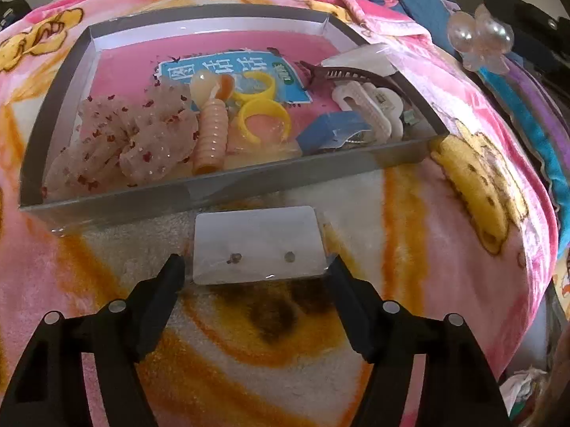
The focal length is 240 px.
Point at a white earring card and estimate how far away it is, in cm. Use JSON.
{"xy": [257, 247], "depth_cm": 11.3}
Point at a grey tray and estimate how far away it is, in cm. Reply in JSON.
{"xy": [214, 187], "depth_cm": 11.2}
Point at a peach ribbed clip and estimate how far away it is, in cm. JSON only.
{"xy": [212, 136], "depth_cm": 13.4}
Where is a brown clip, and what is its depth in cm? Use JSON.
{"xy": [352, 75], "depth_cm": 17.6}
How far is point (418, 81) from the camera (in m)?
0.253
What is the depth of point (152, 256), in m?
0.115
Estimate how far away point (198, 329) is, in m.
0.100
